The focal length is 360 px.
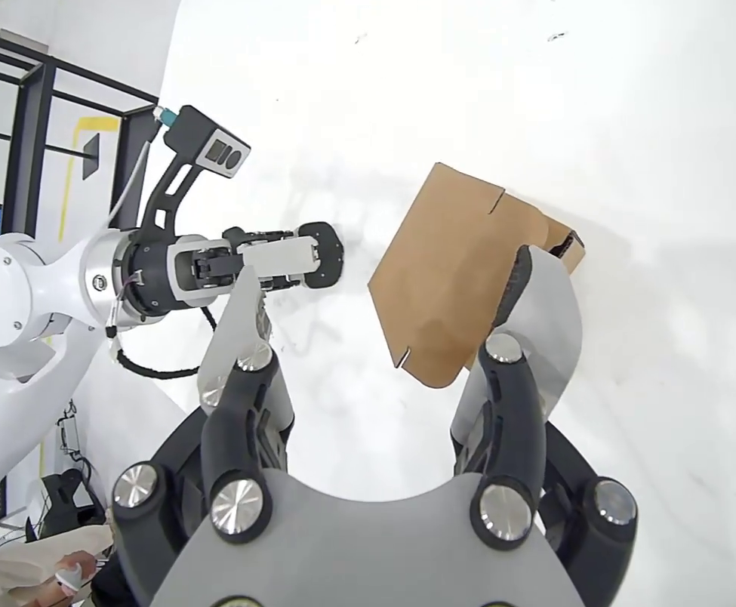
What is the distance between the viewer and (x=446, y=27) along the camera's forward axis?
257 millimetres

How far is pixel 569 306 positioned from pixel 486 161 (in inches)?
7.50

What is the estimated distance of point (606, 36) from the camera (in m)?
0.19

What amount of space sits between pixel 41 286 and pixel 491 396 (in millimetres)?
304

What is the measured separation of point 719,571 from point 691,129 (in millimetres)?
248

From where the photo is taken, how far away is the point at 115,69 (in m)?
1.81

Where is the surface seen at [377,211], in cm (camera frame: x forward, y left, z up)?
(30.5, -0.4, 8.0)

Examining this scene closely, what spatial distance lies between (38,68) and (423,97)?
46.22 inches

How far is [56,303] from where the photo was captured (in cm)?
25.2

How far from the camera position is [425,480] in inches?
11.53

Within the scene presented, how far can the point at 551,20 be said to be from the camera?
0.21m

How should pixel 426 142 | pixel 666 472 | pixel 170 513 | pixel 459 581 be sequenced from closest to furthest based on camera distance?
pixel 459 581, pixel 170 513, pixel 666 472, pixel 426 142

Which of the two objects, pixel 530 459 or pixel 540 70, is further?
pixel 540 70

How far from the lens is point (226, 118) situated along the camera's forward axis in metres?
0.41

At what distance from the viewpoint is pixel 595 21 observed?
0.20 meters

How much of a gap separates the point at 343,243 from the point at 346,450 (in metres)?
0.18

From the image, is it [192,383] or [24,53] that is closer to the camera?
[192,383]

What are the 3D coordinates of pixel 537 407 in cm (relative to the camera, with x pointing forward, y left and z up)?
(7.3, -3.3, -2.1)

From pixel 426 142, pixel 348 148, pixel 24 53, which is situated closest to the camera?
pixel 426 142

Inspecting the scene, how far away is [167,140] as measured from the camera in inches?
9.59

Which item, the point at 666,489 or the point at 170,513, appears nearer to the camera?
the point at 170,513

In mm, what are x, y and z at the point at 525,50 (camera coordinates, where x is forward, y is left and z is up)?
(224, -109, 178)

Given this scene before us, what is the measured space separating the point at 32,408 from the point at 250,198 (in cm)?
25.6
